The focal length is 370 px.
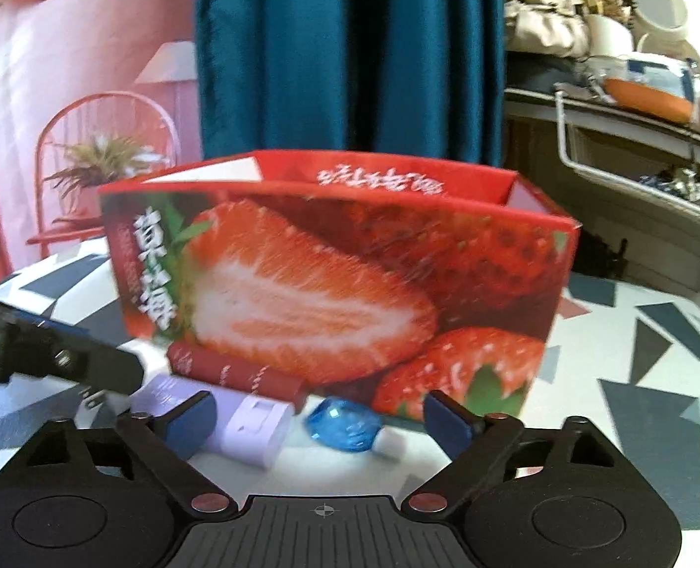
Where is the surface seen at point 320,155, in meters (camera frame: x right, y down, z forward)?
(-0.030, -0.141, 0.387)

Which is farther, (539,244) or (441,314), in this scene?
(441,314)

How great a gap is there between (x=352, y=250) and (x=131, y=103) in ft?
3.050

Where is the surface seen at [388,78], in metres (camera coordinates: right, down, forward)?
(0.058, -0.287, 0.459)

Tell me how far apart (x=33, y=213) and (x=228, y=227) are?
35.40 inches

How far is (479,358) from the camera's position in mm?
176

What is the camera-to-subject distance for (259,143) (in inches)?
21.33

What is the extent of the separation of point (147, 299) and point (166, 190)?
3.44 inches

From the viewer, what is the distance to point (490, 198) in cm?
34.5

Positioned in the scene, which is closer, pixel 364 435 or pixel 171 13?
pixel 364 435

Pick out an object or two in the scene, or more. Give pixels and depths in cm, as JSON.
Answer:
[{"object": "dark red tube", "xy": [234, 370], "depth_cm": 21.1}, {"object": "open red strawberry box", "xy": [338, 279], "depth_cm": 18.4}]

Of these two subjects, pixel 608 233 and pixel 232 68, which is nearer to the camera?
pixel 232 68

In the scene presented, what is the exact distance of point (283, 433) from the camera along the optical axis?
0.181 m

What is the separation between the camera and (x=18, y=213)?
648 millimetres

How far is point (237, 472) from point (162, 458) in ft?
0.389

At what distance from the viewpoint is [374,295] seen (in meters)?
0.181

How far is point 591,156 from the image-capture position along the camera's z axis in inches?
19.10

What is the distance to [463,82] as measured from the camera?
0.461 meters
